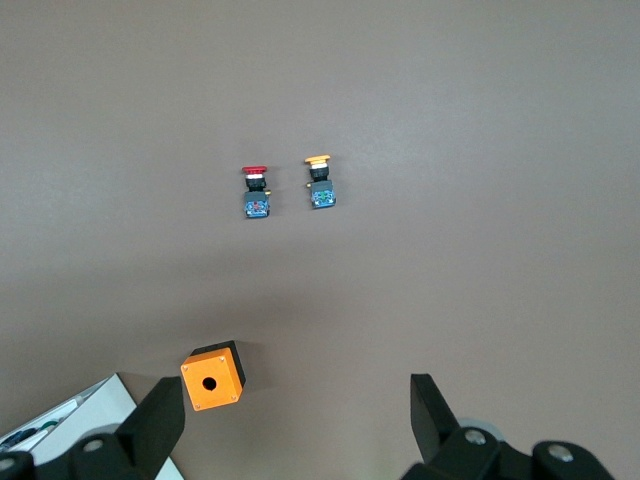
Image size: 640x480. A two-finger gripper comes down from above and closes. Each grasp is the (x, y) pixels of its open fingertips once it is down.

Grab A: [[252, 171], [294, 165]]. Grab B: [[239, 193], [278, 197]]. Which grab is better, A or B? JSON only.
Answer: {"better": "B", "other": "finger_hits_object"}

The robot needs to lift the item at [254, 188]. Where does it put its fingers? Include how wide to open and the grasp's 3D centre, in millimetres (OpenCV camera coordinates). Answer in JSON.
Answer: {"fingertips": [[240, 192], [276, 192]], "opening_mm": 56, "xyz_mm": [-99, -77, 605]}

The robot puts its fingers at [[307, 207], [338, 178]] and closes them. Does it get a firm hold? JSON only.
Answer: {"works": true}

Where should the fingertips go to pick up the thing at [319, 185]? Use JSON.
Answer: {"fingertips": [[303, 185], [337, 179]]}

